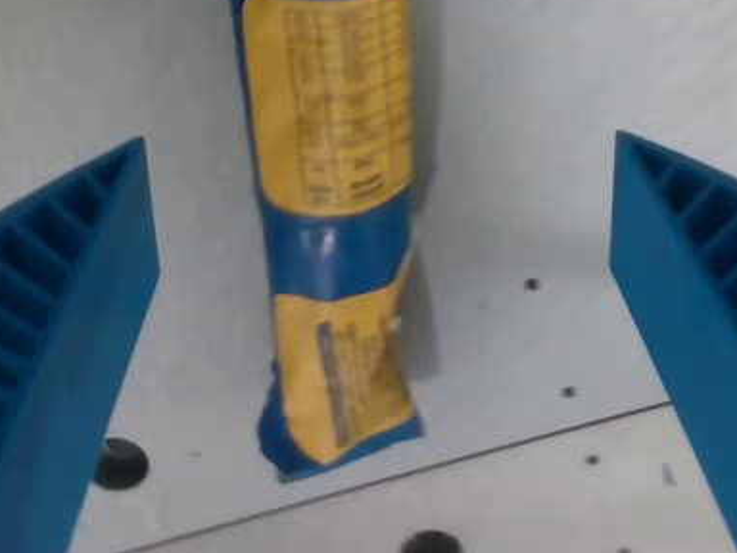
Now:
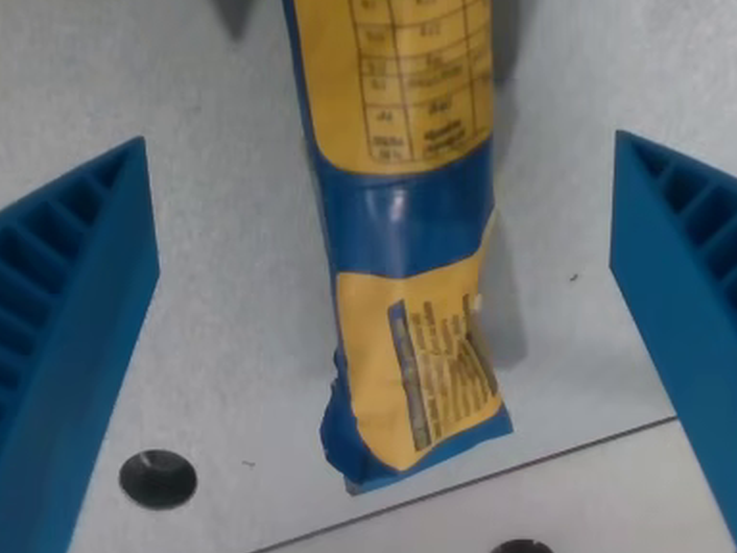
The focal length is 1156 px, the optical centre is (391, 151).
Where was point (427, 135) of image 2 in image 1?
[352, 185]
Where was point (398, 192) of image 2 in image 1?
[328, 231]
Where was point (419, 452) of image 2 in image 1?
[340, 449]
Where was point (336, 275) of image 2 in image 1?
[275, 296]
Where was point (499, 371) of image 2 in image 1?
[415, 383]
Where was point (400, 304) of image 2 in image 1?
[326, 323]
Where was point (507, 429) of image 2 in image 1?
[420, 433]
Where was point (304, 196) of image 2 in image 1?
[252, 226]
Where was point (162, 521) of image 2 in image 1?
[117, 501]
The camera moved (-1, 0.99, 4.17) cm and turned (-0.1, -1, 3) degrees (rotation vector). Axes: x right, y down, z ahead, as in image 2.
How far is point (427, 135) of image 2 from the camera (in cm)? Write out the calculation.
In image 1: (352, 185)
Lens distortion: small
Corrected for the turn = (352, 185) rotated by (0.1, 1, -3) degrees = (374, 184)
Disparity in x = 374 - 427 = -53 px
Pixels from centre = 374 - 391 = -17 px
Depth = (focal length * move right - pixels from centre * move ahead) / disparity = (1156 * (-1) - (-17) * 4.17) / (-53) = (-1156 - (-70.89)) / (-53) = -1085.11 / (-53) = 20.5 cm
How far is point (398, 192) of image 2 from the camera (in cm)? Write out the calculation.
In image 1: (328, 231)
Lens distortion: small
Corrected for the turn = (328, 231) rotated by (0.1, 1, -3) degrees = (352, 232)
Disparity in x = 352 - 398 = -46 px
Pixels from centre = 352 - 391 = -39 px
Depth = (focal length * move right - pixels from centre * move ahead) / disparity = (1156 * (-1) - (-39) * 4.17) / (-46) = (-1156 - (-162.63)) / (-46) = -993.37 / (-46) = 21.6 cm
